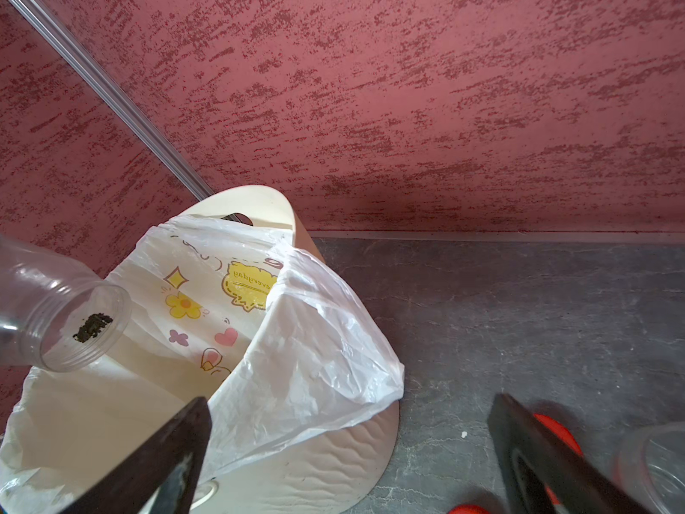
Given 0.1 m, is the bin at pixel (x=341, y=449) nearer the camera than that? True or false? False
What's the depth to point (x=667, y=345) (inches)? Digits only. 12.1
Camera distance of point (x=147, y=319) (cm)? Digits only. 31.8
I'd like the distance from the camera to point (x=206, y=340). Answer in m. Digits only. 0.342
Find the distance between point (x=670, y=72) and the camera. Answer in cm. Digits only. 26.7
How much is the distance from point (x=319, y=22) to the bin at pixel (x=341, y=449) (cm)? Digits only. 44.4
